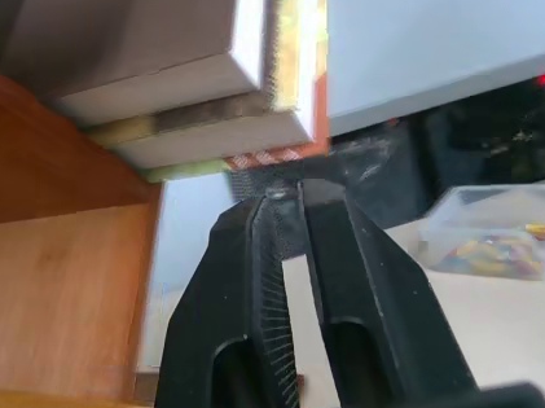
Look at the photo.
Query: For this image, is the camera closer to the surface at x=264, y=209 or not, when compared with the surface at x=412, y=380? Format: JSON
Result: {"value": false}
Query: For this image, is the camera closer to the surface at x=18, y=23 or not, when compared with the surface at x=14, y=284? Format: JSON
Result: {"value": true}
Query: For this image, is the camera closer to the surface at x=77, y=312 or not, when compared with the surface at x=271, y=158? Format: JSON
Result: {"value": false}
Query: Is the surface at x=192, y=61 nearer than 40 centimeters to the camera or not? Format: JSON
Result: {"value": true}
